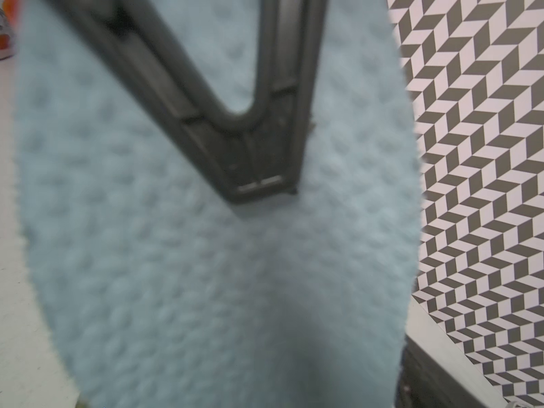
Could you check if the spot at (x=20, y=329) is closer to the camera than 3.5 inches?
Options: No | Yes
No
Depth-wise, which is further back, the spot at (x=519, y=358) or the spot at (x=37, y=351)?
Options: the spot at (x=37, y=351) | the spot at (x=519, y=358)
the spot at (x=519, y=358)
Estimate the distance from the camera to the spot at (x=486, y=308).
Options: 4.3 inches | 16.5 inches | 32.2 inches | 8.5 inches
16.5 inches
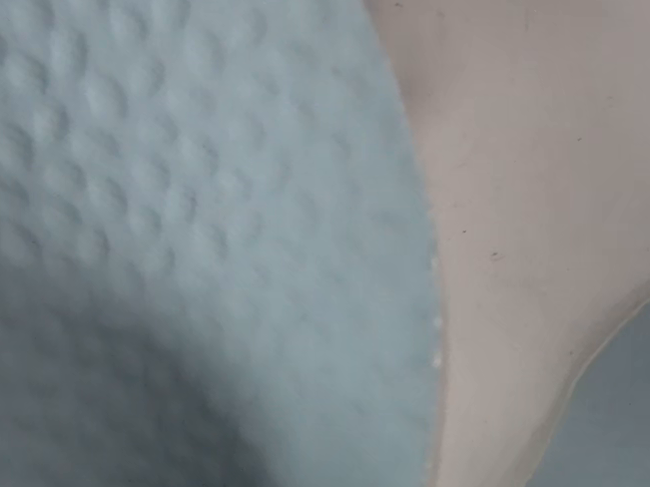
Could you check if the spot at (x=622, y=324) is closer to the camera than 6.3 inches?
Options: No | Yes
No
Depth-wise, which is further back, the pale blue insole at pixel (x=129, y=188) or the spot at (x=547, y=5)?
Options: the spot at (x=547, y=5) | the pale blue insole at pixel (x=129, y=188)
the spot at (x=547, y=5)
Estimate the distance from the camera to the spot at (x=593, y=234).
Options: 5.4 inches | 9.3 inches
9.3 inches
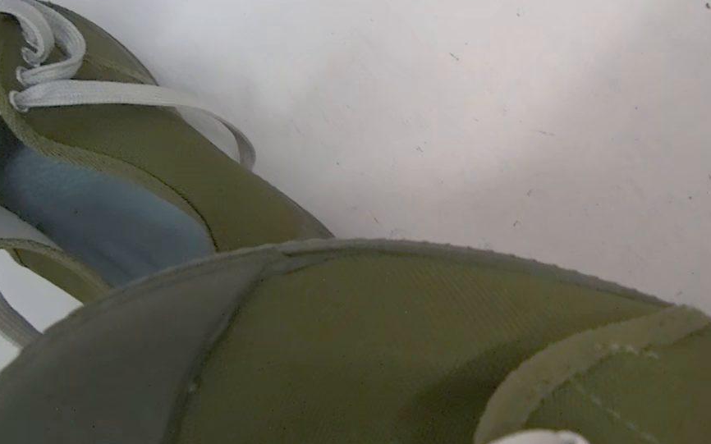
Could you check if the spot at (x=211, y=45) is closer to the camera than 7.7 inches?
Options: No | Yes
No
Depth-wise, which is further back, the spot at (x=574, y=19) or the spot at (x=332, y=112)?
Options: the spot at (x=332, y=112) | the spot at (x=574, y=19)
the spot at (x=332, y=112)
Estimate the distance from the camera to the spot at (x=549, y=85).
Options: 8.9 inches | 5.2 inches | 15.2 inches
8.9 inches
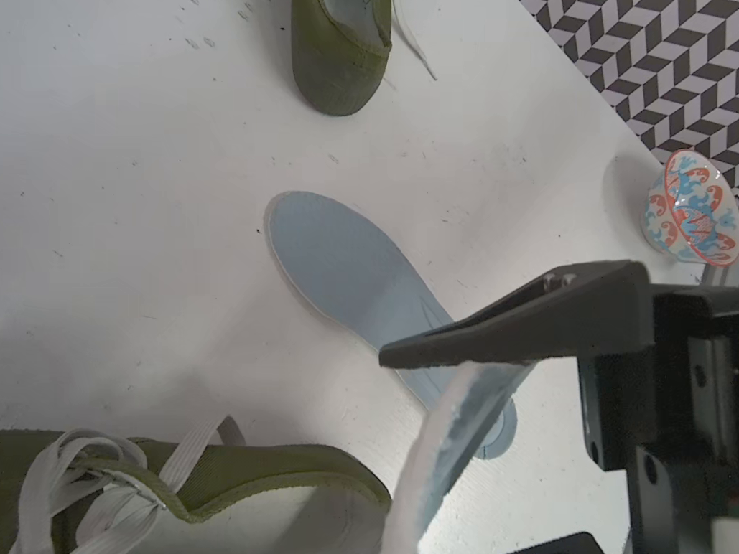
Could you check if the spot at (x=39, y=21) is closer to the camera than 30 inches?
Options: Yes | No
Yes
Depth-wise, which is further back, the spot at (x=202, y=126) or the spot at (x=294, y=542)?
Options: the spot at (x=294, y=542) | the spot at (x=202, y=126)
the spot at (x=202, y=126)
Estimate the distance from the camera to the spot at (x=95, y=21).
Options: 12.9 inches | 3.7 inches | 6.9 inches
12.9 inches
